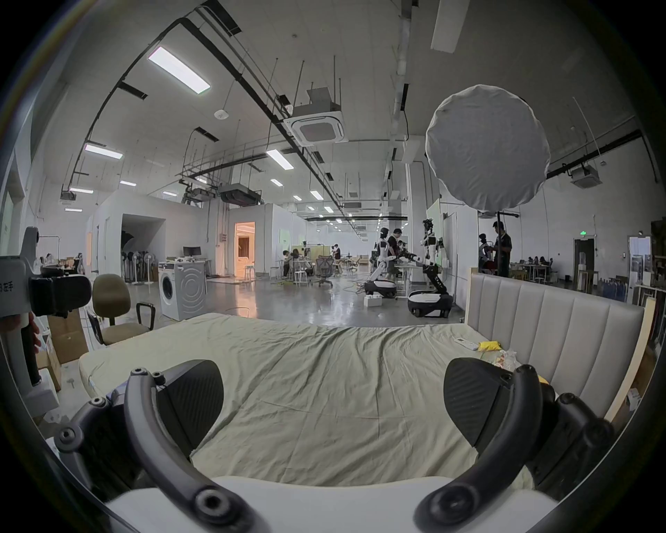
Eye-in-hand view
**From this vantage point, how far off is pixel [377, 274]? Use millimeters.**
4274

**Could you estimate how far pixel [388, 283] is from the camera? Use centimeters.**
417.1

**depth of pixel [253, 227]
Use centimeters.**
763.7

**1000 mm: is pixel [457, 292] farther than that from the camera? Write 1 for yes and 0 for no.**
1

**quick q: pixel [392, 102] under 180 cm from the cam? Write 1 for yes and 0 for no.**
0

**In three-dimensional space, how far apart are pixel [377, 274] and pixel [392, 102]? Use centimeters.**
474.8

